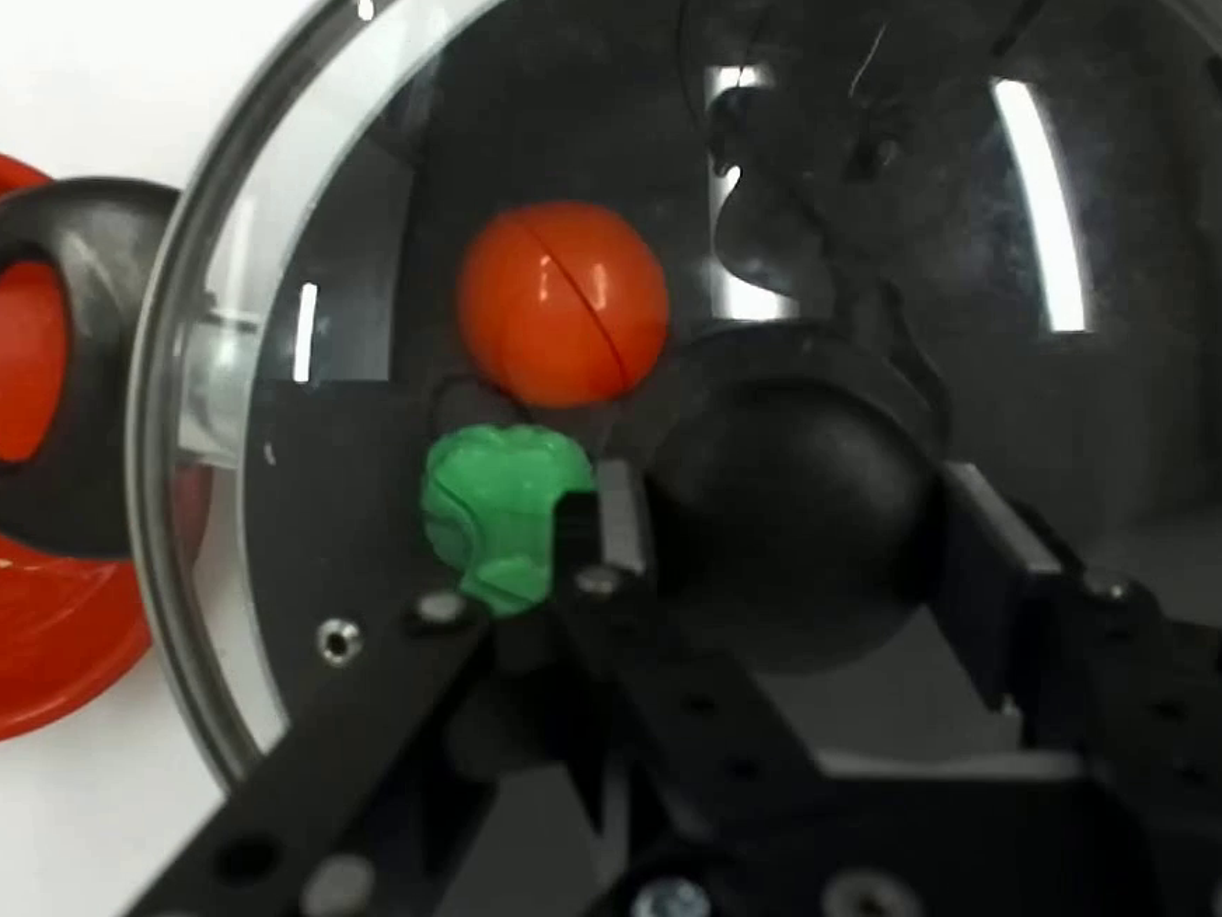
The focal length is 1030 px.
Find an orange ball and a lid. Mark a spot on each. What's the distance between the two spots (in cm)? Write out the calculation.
Orange ball: at (564, 303), depth ≈ 20.8 cm
Lid: at (1205, 372), depth ≈ 20.3 cm
Gap in the image plane ≈ 12.8 cm
Depth gap = 20.8 − 20.3 = 0.5 cm
Straight-line distance = √(gap in the image plane² + depth gap²) = √(12.8² + 0.5²) = 12.8 cm
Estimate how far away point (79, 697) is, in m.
0.272
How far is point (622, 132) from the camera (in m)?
0.207
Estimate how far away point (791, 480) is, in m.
0.156
